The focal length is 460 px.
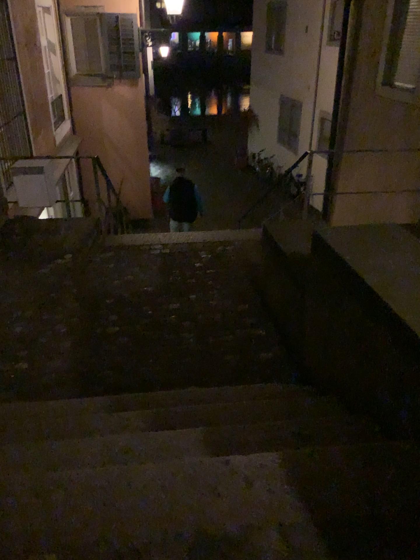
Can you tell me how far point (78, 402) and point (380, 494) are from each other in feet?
5.15

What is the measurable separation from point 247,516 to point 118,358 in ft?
6.19

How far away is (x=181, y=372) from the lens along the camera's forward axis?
3.03 meters

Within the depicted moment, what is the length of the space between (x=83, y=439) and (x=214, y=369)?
3.95 feet

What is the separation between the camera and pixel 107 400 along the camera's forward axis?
2.49 meters

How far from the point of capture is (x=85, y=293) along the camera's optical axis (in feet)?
13.0

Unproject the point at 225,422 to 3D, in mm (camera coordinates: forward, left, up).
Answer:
(2078, -73, -665)

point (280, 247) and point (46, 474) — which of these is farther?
point (280, 247)

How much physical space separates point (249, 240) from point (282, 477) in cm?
357

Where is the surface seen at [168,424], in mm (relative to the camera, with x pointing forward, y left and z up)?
(2092, 183, -679)

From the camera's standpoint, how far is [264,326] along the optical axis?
348 centimetres

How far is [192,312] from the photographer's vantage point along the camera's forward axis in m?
3.65

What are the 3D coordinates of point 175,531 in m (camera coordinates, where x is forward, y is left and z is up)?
(1.38, 0.10, -0.77)

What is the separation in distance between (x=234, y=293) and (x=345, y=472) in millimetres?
2392

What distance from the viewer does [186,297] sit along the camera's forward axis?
3.87m

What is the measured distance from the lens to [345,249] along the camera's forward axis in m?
2.33

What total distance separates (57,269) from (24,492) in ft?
10.1

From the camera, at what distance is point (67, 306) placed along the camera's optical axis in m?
3.76

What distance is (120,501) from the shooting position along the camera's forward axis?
149cm
